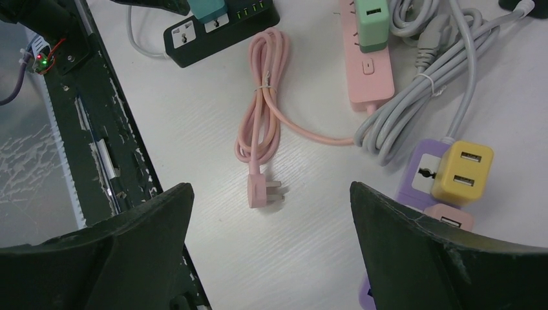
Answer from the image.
Is the list [the matte black plastic power strip at (x=194, y=40), the teal plug at (x=371, y=13)] already sorted by image x from largest to smallest, with x growing rightward?
=> No.
If the matte black plastic power strip at (x=194, y=40) tows the yellow plug at (x=466, y=159) behind it, which way is the pair heading in the image, left or right?
=> Left.
If a robot sorting these two by position mixed up its rule and ordered them left-to-right instead of right-to-left, which comes first, the yellow plug at (x=466, y=159) or the teal plug at (x=371, y=13)?
=> The teal plug.
Zoomed in at the top of this image and scrolling down, which of the teal plug at (x=371, y=13) or the yellow plug at (x=466, y=159) comes into view first?
=> The teal plug.
When a scanner sweeps this picture from top to bottom, does it reach the matte black plastic power strip at (x=194, y=40) earlier than the yellow plug at (x=466, y=159)?
=> Yes.
